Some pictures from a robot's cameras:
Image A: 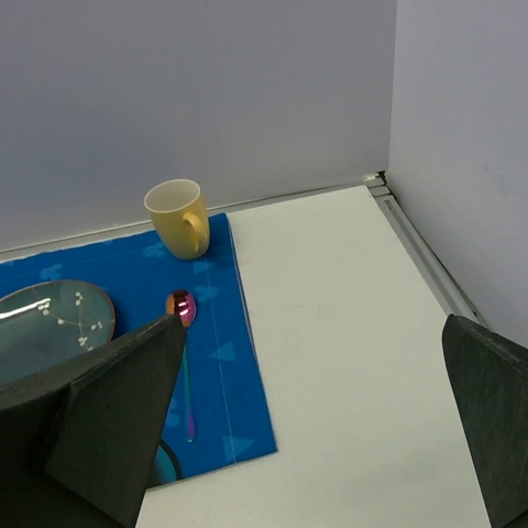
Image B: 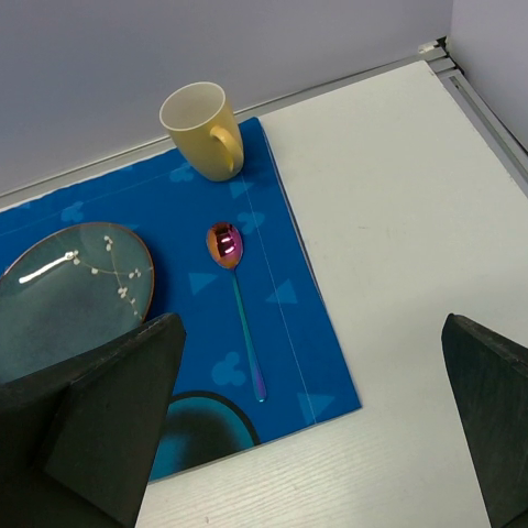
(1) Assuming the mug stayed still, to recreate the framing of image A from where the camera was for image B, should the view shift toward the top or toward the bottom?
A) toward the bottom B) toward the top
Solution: B
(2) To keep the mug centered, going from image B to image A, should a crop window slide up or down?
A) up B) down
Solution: B
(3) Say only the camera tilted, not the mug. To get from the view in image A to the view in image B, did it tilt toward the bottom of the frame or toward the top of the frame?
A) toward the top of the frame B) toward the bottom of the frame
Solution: B
